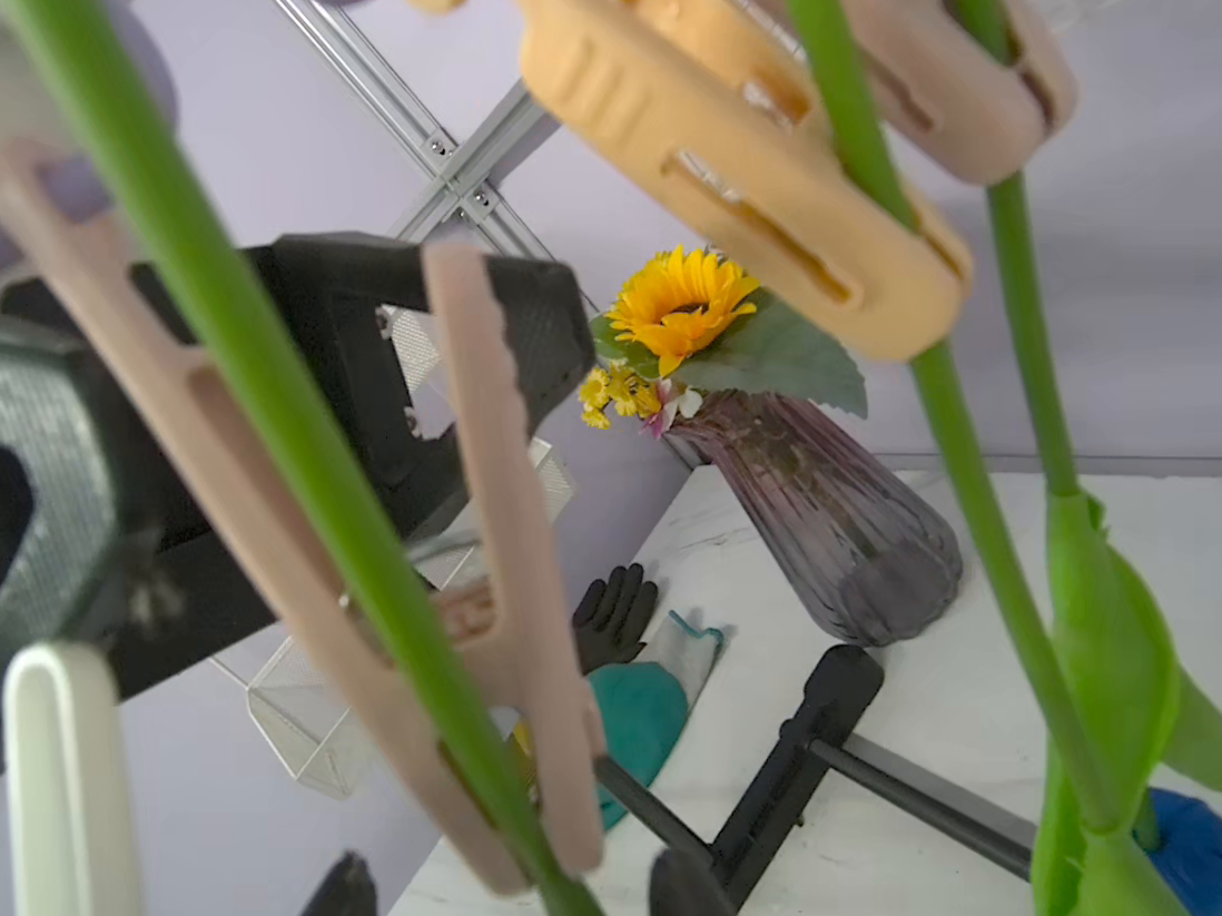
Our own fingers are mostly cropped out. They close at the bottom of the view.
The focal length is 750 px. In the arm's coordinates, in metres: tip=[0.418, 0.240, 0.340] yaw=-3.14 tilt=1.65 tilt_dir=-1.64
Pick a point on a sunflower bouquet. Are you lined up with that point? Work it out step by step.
Sunflower bouquet: at (691, 336)
Going straight down, the gripper lands at: (509, 894)
Gap right in the picture ≈ 0.071 m
Gap up in the picture ≈ 0.301 m
Picture right, in the arm's axes = (cos(yaw), sin(yaw)) = (cos(-3.14), sin(-3.14)) = (-1.000, -0.002)
Picture up, in the arm's axes = (-sin(yaw), cos(yaw)) = (0.002, -1.000)
Move = gap right * picture right + gap up * picture up = 0.071 * (-1.000, -0.002) + 0.301 * (0.002, -1.000) = (-0.070, -0.301) m
Goal = tip + move = (0.418, 0.240) + (-0.070, -0.301) = (0.348, -0.061) m
Length of the move = sqrt((-0.070)^2 + (-0.301)^2) = 0.309 m
Lined up (within 0.02 m)? 0.309 >= 0.02, so no
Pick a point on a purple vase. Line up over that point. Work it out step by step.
Purple vase: at (869, 554)
Going straight down, the gripper lands at: (509, 894)
Gap right in the picture ≈ 0.079 m
Gap up in the picture ≈ 0.348 m
Picture right, in the arm's axes = (cos(yaw), sin(yaw)) = (cos(-3.14), sin(-3.14)) = (-1.000, -0.002)
Picture up, in the arm's axes = (-sin(yaw), cos(yaw)) = (0.002, -1.000)
Move = gap right * picture right + gap up * picture up = 0.079 * (-1.000, -0.002) + 0.348 * (0.002, -1.000) = (-0.078, -0.348) m
Goal = tip + move = (0.418, 0.240) + (-0.078, -0.348) = (0.340, -0.108) m
Length of the move = sqrt((-0.078)^2 + (-0.348)^2) = 0.357 m
Lined up before moving (within 0.02 m)? 0.357 >= 0.02, so no
